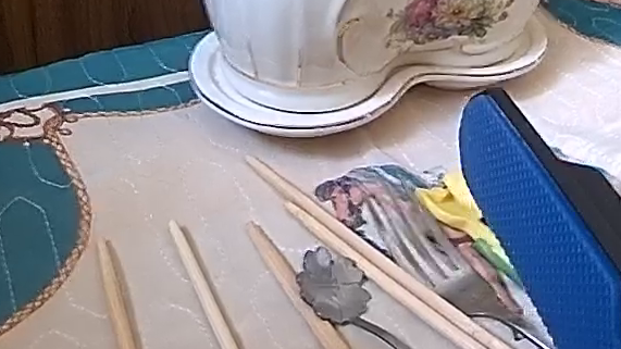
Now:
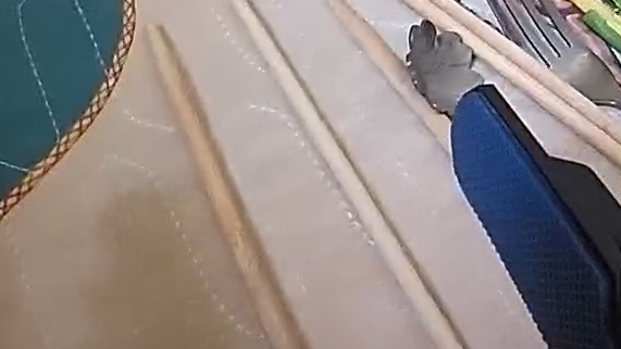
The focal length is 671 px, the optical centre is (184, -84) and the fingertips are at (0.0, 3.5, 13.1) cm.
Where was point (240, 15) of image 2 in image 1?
[174, 238]
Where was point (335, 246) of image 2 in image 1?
out of view
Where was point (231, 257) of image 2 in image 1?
out of view
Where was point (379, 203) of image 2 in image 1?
out of view
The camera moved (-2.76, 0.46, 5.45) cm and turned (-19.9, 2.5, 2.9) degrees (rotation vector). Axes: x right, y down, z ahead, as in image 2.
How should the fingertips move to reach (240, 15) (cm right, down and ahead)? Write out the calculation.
Same point in image 1: (174, 238)
Lens distortion: significant, but it mostly cancels in the depth
With the camera's turn undone = (174, 238) rotated by (19.9, -2.5, -2.9) degrees = (156, -16)
Parallax in x = 156 - 240 = -84 px
Pixels from centre = 156 - 184 = -28 px
Depth = (focal length * move right - pixels from centre * move ahead) / parallax = (671 * (-2.76) - (-28) * 5.45) / (-84) = (-1851.96 - (-152.6)) / (-84) = -1699.36 / (-84) = 20.2 cm
Right of the camera = (x - centre x) * depth / focal length = (240 - 184) * 20.2 / 671 = 1.7 cm
Down from the camera = (y - centre y) * depth / focal length = (15 - (-84)) * 20.2 / 671 = 3.0 cm
Offset = (right, down, depth) - fingertips = (1.7, 3.0, 20.2) - (0.0, 3.5, 13.1) = (1.7, -0.5, 7.1) cm
Would closing now pinch that exact spot? no
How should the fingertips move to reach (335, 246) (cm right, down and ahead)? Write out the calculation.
Same point in image 1: out of view, so can't triangulate
Depth by eye ≈ 14.2 cm
Right of the camera ≈ 3.6 cm
Down from the camera ≈ 7.8 cm
Offset = (right, down, depth) - fingertips = (3.6, 7.8, 14.2) - (0.0, 3.5, 13.1) = (3.6, 4.3, 1.1) cm
Would closing now pinch that exact spot? no
